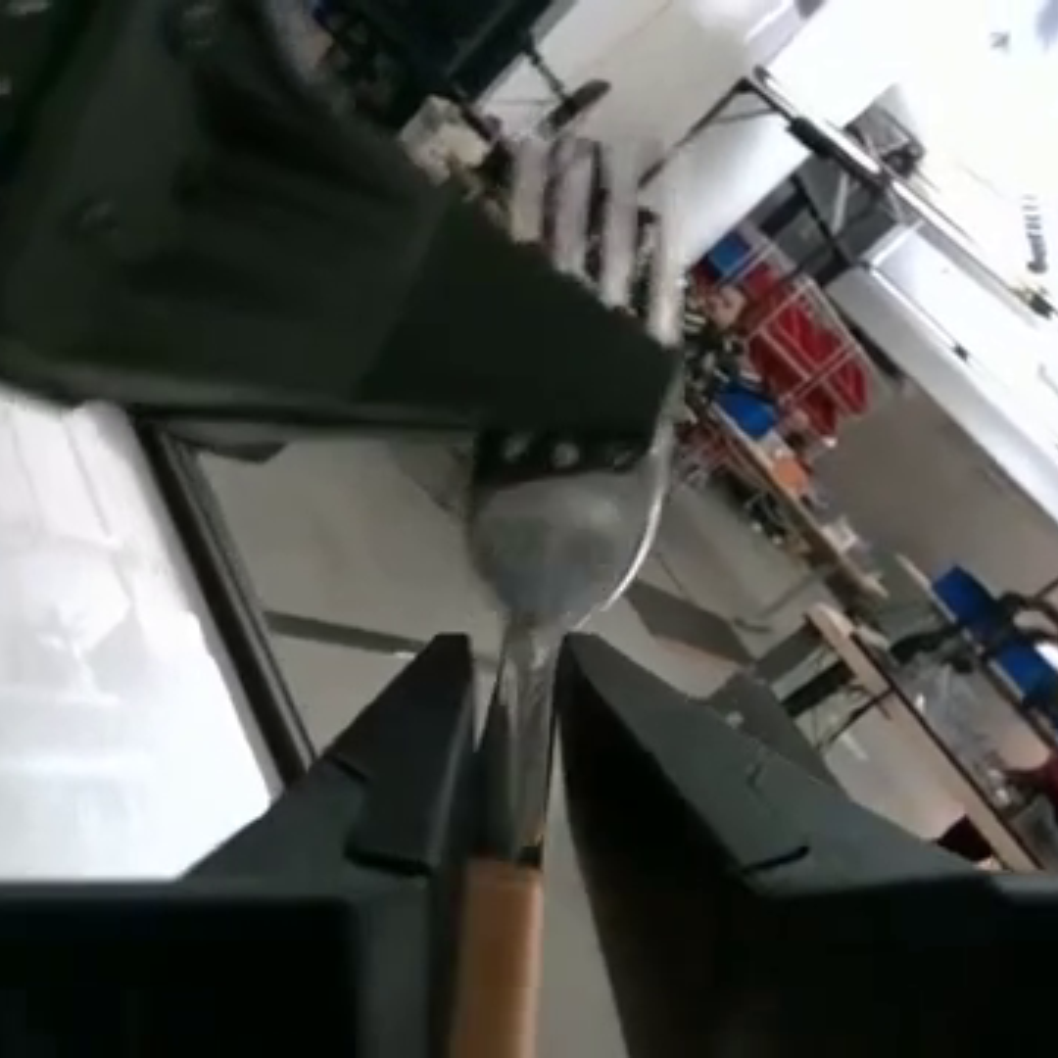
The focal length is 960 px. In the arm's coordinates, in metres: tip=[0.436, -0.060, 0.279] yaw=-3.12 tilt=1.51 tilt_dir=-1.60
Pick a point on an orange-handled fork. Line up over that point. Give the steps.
Orange-handled fork: pixel (545, 545)
Going straight down, the gripper lands: below the picture
Offset right in the picture: about -0.011 m
Offset up in the picture: about 0.007 m
Picture right, in the arm's axes = (cos(yaw), sin(yaw)) = (cos(-3.12), sin(-3.12)) = (-1.000, -0.022)
Picture up, in the arm's axes = (-sin(yaw), cos(yaw)) = (0.022, -1.000)
Move = offset right * picture right + offset up * picture up = -0.011 * (-1.000, -0.022) + 0.007 * (0.022, -1.000) = (0.011, -0.007) m
New position = tip + move = (0.436, -0.060) + (0.011, -0.007) = (0.447, -0.067) m
Length of the move = sqrt(0.011^2 + (-0.007)^2) = 0.013 m
Lined up already (within 0.02 m)? 0.013 < 0.02, so yes
